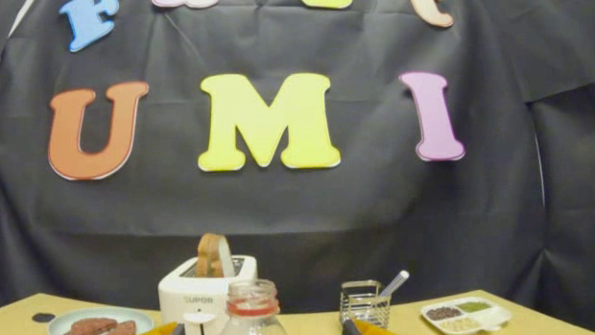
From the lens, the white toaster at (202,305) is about 31.4 centimetres away.
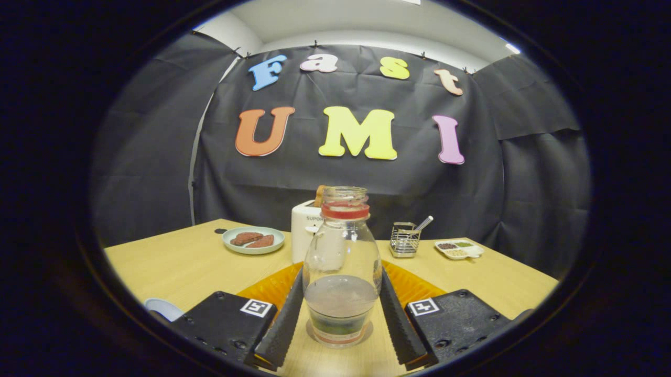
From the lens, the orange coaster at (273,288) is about 8.9 centimetres away.
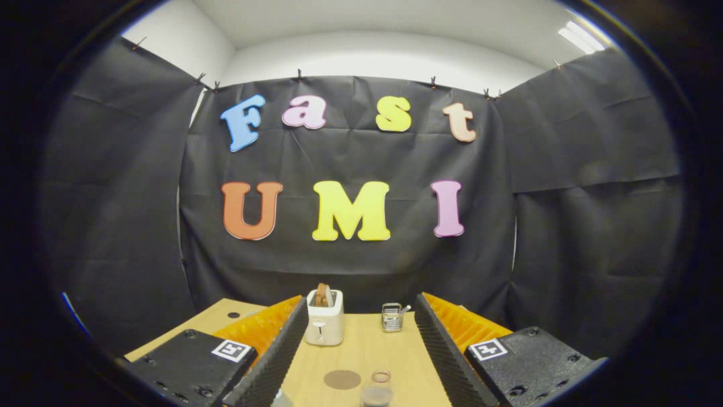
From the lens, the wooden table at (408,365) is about 44.4 centimetres away.
